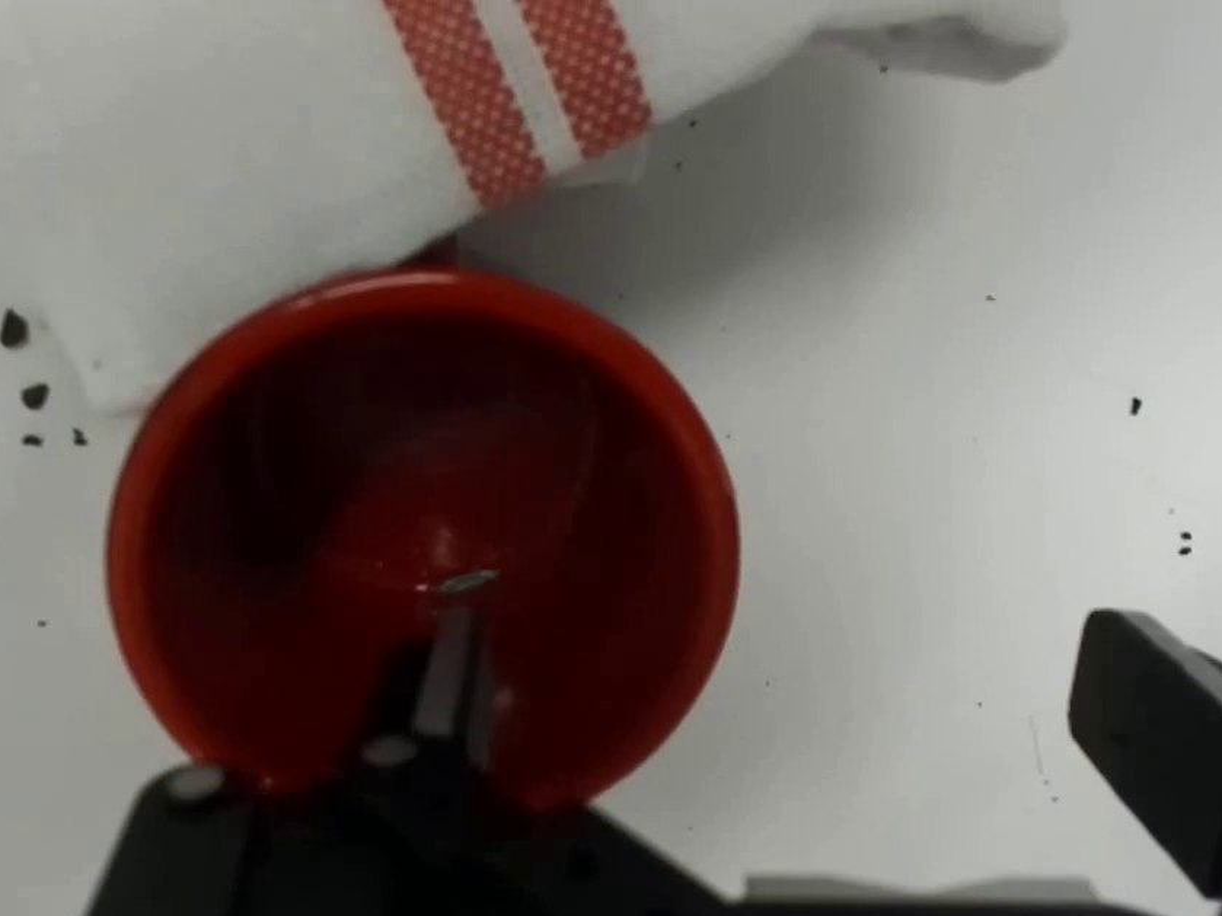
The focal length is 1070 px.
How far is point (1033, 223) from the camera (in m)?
0.23
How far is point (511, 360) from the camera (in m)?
0.22
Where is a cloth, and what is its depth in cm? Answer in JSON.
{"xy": [185, 155], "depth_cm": 14.9}
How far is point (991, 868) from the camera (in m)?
0.29
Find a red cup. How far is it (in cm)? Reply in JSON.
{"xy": [424, 439], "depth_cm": 22.4}
